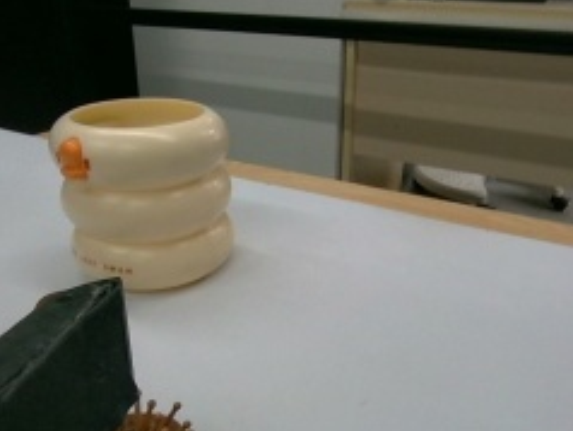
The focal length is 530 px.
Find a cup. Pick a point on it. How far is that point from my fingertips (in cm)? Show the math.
Where the fingertips would meet: at (355, 297), depth ≈ 11.2 cm
Cup: at (145, 193), depth ≈ 28.9 cm
Forward = object depth − fingertip depth = 28.9 − 11.2 = 17.7 cm
Right of the fingertips ≈ -10.2 cm
Down from the fingertips ≈ -4.7 cm
Straight-line distance = √(forward² + right² + down²) = √(17.7² + (-10.2)² + (-4.7)²) = 21.0 cm
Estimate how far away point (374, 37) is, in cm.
109.4
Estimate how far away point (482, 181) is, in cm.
201.9
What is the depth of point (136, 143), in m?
0.27
